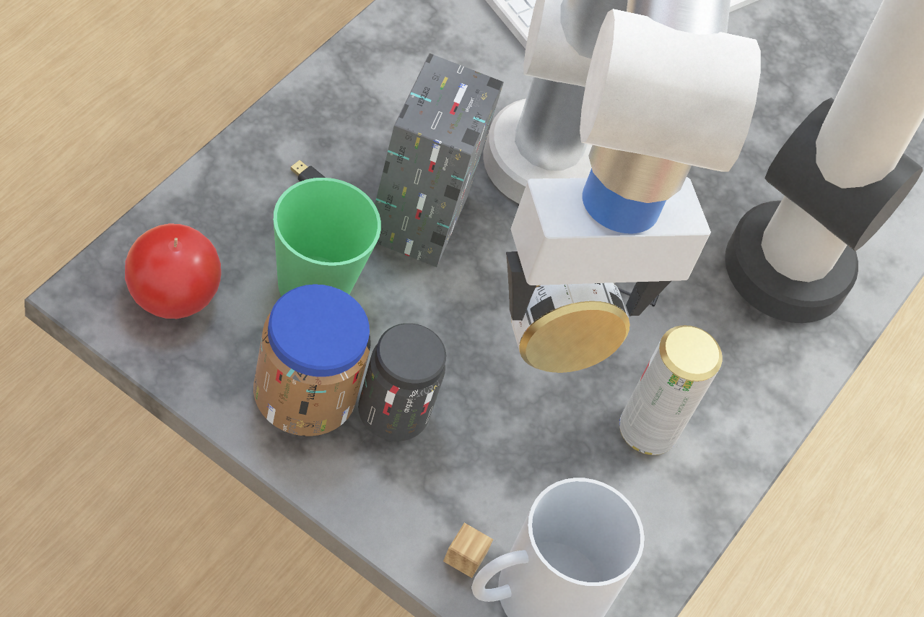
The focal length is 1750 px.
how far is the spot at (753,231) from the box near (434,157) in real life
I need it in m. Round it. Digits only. 0.3
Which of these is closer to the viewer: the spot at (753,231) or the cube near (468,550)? cube near (468,550)
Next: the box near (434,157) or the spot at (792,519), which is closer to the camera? box near (434,157)
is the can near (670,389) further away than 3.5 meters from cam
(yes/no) No
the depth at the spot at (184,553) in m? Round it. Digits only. 2.2
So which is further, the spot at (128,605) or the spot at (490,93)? spot at (128,605)
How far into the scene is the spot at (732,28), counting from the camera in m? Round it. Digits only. 1.8
